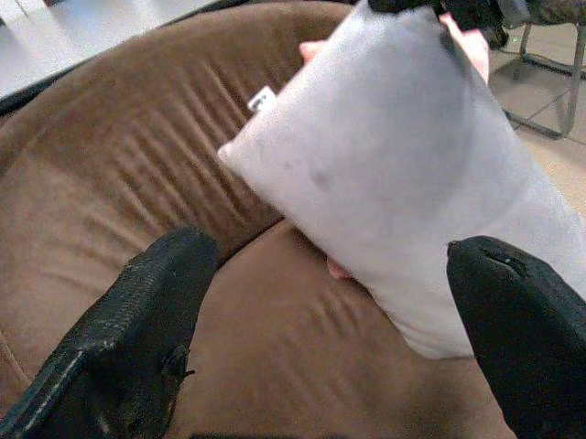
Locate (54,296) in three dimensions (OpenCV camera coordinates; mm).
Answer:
(-298, 94, 449)

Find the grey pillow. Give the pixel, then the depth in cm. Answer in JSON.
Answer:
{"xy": [394, 174], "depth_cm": 34.1}

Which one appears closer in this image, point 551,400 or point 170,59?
point 551,400

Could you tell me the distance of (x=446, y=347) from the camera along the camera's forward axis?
0.455 metres

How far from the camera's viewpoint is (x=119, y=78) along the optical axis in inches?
22.76

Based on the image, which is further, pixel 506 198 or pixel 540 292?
pixel 506 198

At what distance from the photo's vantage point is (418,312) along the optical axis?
42.9 centimetres

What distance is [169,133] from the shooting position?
23.65 inches

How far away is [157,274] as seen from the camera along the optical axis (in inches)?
2.80

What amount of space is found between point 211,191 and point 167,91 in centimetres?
17.8

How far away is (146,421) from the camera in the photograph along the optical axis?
67 millimetres

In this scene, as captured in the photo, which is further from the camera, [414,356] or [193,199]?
[193,199]

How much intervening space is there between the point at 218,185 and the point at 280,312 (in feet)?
0.799

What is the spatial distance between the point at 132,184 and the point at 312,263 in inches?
12.60

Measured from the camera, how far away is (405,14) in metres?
0.302

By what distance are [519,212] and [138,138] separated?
0.527 meters

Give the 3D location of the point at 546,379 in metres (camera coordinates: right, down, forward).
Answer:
(0.045, 0.029, 0.067)

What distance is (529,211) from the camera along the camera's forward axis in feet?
1.193
